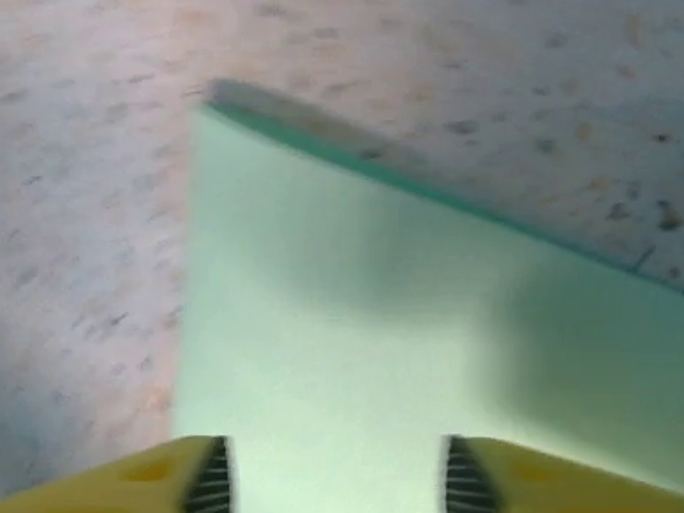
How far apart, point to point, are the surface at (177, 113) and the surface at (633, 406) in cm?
approx. 8.4 cm

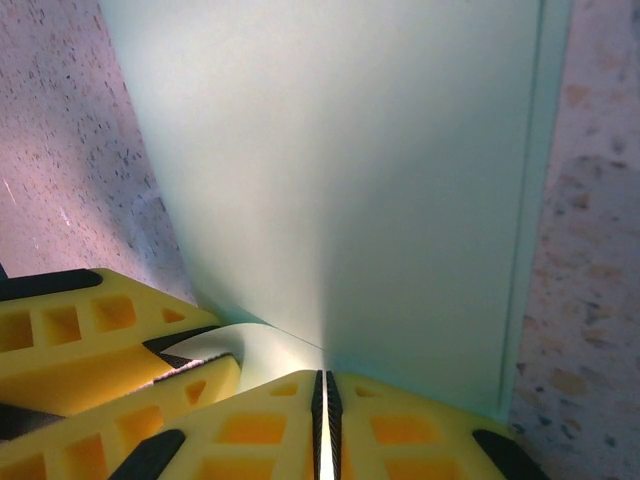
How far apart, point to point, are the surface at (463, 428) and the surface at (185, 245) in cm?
approx. 9.0 cm

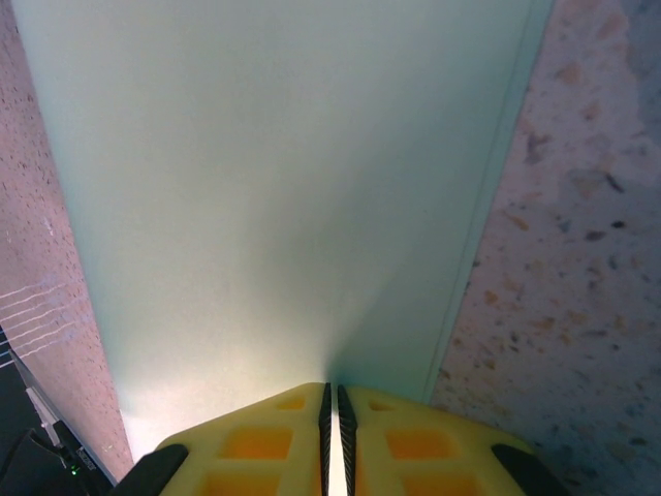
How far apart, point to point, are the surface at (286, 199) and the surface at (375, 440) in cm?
approx. 4.6 cm

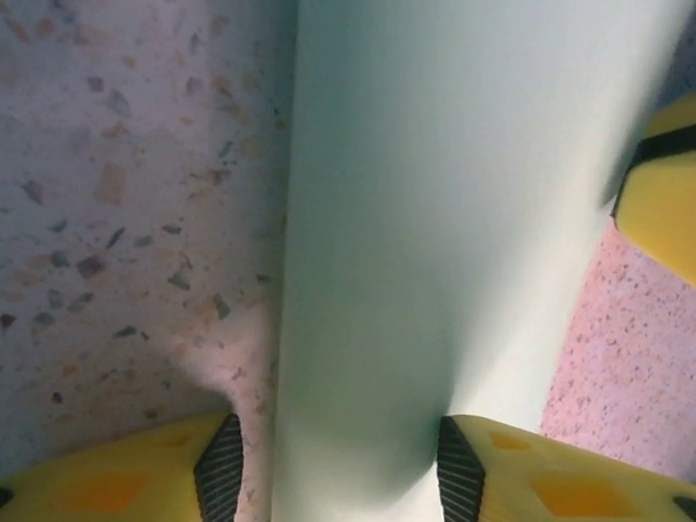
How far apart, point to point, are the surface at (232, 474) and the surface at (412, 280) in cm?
approx. 4.6 cm

